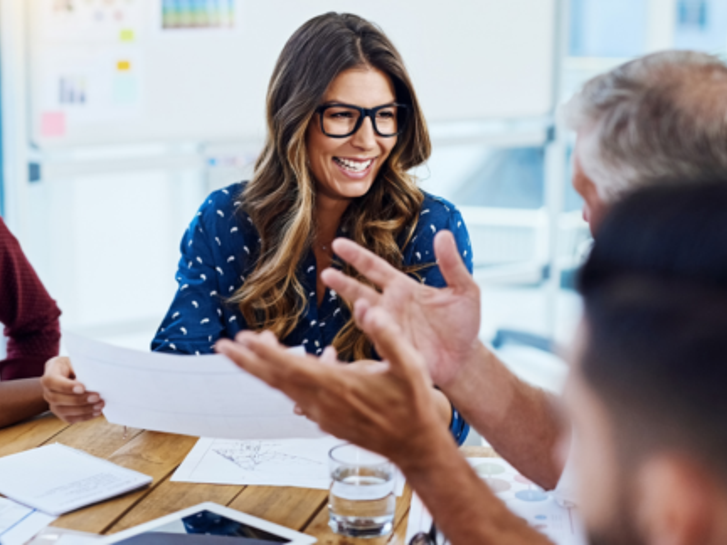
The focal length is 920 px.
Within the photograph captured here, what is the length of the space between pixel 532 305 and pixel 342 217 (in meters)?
2.65

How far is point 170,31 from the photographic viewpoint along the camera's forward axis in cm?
300

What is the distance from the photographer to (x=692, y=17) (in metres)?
5.13

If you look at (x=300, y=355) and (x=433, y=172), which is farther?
(x=433, y=172)

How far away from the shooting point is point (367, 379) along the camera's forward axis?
828 millimetres

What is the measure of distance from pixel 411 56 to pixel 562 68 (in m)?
0.76

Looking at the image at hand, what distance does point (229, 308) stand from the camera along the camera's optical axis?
1857 mm

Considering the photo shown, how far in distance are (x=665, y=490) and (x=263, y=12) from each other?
108 inches

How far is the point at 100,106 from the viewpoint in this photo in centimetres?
296

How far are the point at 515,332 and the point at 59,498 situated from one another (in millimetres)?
3147

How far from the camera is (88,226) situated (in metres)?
3.16

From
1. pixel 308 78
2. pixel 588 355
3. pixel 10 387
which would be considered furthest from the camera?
pixel 308 78

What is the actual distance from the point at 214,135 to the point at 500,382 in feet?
6.99

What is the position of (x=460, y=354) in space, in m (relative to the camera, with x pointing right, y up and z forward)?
(0.13, -0.11, 1.21)

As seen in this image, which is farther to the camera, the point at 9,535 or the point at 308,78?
the point at 308,78

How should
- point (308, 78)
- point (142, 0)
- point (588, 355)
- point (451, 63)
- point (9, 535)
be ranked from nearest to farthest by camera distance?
point (588, 355) → point (9, 535) → point (308, 78) → point (142, 0) → point (451, 63)

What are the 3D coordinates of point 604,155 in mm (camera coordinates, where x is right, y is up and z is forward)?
(286, 139, 1101)

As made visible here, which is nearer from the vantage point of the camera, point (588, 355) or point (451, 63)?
point (588, 355)

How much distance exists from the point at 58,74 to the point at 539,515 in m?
2.28

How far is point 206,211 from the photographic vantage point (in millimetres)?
1933

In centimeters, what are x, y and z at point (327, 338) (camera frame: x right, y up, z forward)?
(-7, -13, 186)

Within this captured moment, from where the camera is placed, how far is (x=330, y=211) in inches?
78.9

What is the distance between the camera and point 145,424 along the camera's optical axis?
4.19 feet
